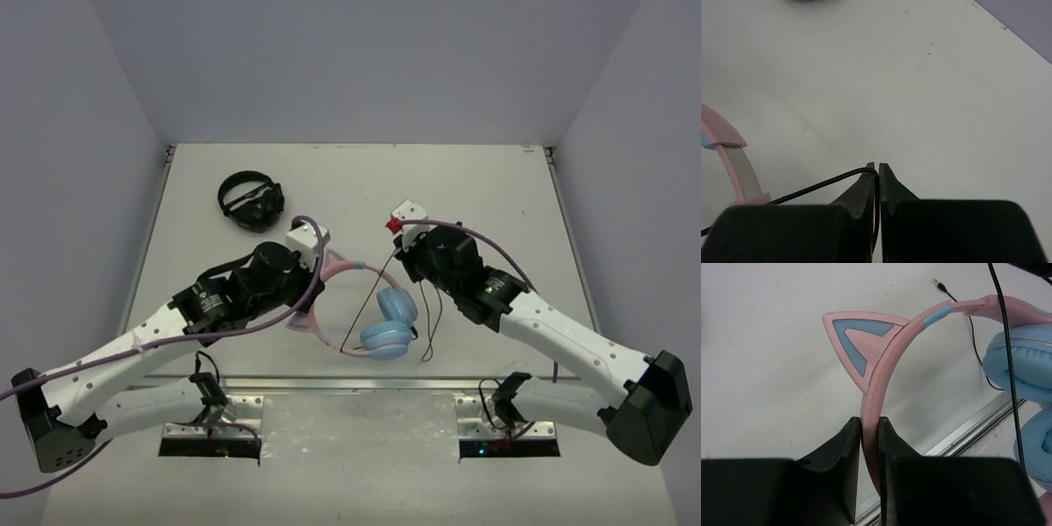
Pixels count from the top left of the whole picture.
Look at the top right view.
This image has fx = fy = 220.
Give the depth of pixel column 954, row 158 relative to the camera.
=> Its depth is about 387 millimeters.
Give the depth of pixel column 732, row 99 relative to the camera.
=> Its depth is about 339 millimeters.
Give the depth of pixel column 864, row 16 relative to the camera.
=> Its depth is about 432 millimeters.
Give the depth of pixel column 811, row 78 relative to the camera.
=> Its depth is about 374 millimeters.
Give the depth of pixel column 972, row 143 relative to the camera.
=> Its depth is about 403 millimeters.
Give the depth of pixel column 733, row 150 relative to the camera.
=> Its depth is about 112 millimeters.
